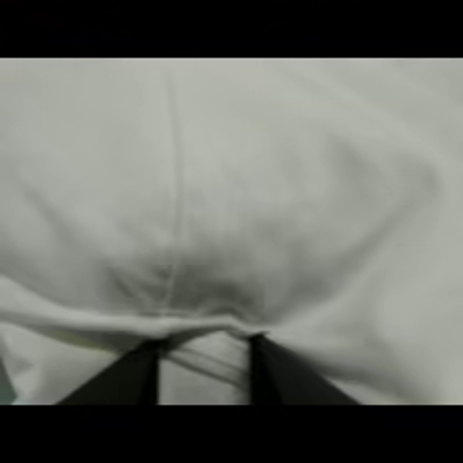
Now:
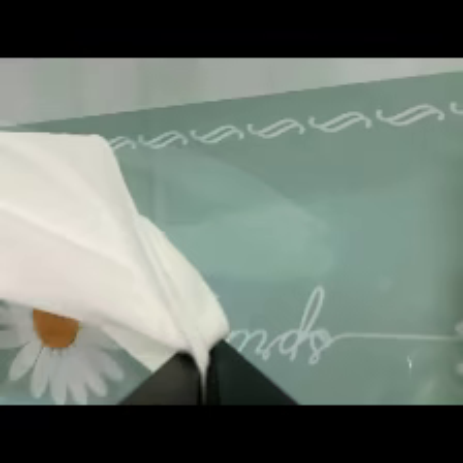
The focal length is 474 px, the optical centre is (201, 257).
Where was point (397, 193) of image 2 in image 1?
out of view
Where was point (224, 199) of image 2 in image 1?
out of view
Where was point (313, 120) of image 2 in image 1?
out of view
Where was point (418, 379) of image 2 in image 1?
out of view
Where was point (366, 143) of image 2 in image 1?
out of view
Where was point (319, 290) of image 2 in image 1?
out of view
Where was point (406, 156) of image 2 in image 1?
out of view
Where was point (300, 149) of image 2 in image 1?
out of view
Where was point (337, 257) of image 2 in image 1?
out of view
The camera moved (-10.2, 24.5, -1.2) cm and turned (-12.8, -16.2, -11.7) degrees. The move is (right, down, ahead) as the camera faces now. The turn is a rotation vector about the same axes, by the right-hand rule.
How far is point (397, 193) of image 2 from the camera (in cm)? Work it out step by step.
In image 1: out of view, so can't triangulate
Estimated depth: about 27.0 cm
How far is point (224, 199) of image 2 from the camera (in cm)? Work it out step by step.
In image 1: out of view, so can't triangulate
Estimated depth: about 30.5 cm
